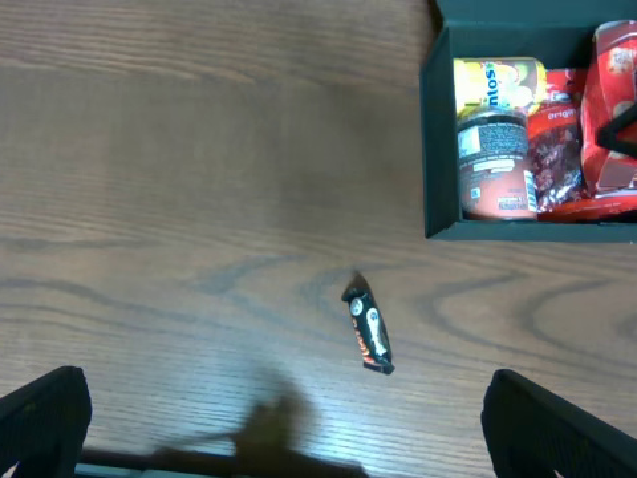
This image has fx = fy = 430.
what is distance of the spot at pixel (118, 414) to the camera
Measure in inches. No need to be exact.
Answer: 15 in
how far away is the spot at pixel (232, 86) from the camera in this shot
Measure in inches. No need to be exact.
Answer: 18 in
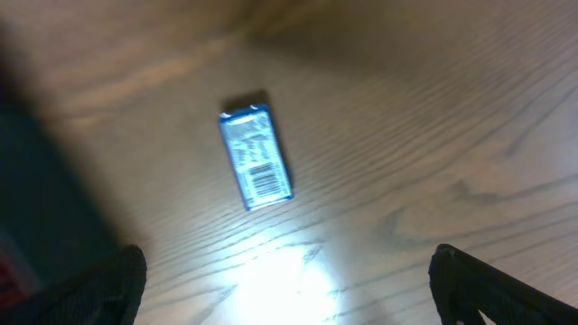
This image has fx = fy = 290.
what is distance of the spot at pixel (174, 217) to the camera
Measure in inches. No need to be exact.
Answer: 10 in
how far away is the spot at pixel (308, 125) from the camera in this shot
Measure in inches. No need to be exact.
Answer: 9 in
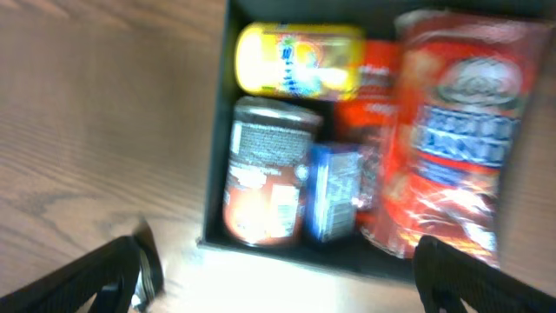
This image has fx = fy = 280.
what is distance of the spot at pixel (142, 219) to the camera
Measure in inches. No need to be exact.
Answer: 12 in
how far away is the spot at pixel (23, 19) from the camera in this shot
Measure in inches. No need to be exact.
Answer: 12 in
